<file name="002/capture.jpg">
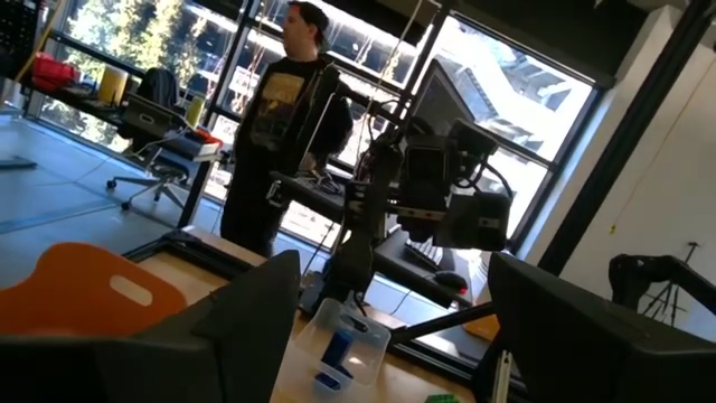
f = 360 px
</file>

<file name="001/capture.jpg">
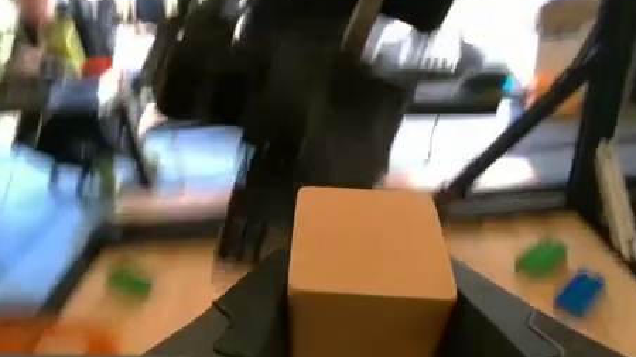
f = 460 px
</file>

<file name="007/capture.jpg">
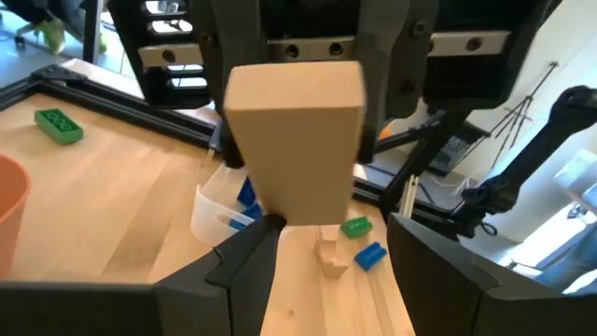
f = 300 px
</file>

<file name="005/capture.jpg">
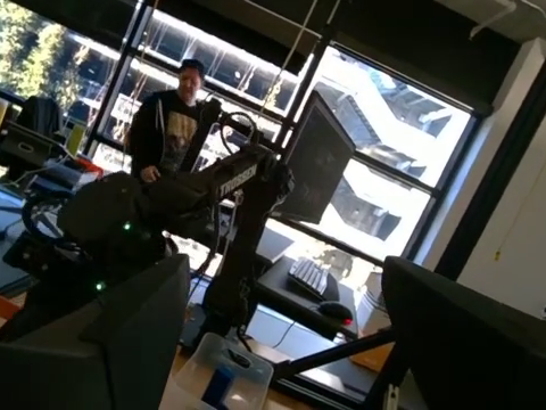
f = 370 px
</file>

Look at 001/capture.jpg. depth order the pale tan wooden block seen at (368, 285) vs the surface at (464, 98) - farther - The surface at (464, 98)
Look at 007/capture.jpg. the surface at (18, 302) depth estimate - 0.04 m
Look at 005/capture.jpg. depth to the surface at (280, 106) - 3.54 m
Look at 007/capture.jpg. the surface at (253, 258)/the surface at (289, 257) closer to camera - The surface at (253, 258)
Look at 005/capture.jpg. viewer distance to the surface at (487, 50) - 3.51 m
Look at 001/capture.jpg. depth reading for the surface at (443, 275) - 0.08 m
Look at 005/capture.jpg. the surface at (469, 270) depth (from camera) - 3.45 m
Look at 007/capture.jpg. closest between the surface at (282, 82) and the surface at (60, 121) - The surface at (282, 82)
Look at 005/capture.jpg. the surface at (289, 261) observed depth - 1.61 m
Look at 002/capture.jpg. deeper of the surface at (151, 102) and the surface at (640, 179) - The surface at (640, 179)
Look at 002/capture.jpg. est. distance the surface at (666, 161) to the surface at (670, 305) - 1.35 m
